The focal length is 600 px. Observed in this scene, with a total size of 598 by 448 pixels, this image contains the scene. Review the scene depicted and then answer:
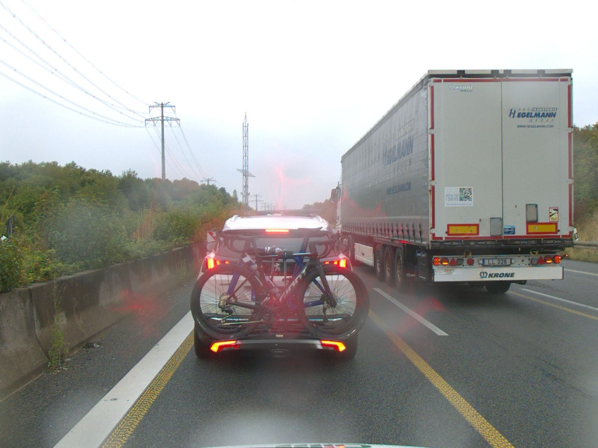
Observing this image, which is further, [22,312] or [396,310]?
[396,310]

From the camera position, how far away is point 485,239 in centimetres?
1030

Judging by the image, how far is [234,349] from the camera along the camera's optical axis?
17.6 ft

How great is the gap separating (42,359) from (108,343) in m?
1.56

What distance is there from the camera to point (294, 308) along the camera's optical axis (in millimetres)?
5713

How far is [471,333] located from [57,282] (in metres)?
5.46

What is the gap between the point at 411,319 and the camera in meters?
9.91

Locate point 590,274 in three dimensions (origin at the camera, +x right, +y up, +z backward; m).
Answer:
(8.67, -1.45, -18.10)

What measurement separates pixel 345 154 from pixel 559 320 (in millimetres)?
14176

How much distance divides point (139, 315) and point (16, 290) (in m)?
4.05

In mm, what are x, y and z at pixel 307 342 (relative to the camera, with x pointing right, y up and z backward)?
(77, -1016, -5413)

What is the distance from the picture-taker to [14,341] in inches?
223

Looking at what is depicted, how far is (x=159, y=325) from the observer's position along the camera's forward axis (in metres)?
8.86

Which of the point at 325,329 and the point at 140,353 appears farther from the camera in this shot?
the point at 140,353

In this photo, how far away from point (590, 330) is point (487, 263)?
2.26m

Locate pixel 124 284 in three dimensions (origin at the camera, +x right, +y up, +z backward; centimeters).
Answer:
(-282, -94, -974)

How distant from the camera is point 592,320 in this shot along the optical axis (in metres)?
9.67

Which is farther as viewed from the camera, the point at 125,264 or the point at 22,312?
the point at 125,264

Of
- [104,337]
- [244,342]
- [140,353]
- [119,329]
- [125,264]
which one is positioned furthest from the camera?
[125,264]

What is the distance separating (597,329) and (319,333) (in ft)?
17.8

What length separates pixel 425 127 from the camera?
10.6 metres

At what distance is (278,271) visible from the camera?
20.0 ft

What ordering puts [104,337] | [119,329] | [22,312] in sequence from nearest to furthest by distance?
[22,312] → [104,337] → [119,329]
